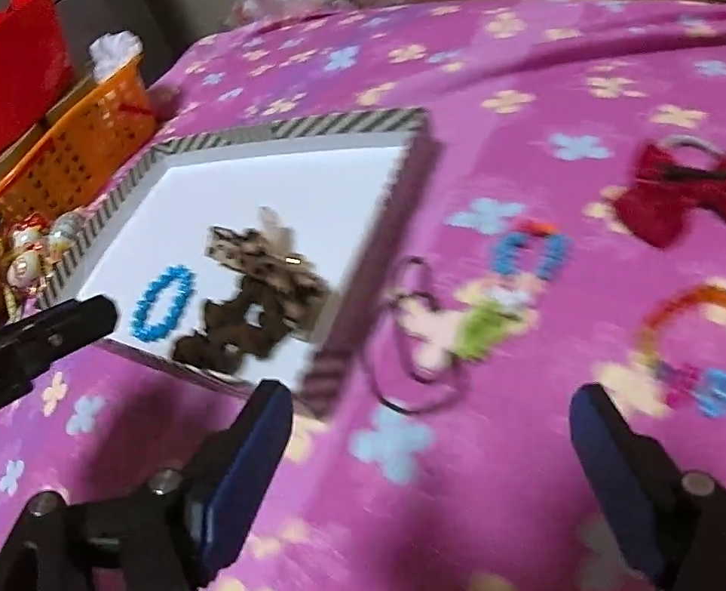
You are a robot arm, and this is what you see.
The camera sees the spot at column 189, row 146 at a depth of 44 centimeters.
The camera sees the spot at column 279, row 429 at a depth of 11 centimeters.
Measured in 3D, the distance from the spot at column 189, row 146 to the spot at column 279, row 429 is 41 centimeters.
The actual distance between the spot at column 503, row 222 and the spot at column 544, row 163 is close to 6 centimeters.
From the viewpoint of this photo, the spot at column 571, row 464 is 17 centimeters away.
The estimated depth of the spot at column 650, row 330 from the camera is 19 centimeters.
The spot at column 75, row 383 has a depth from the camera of 32 centimeters.
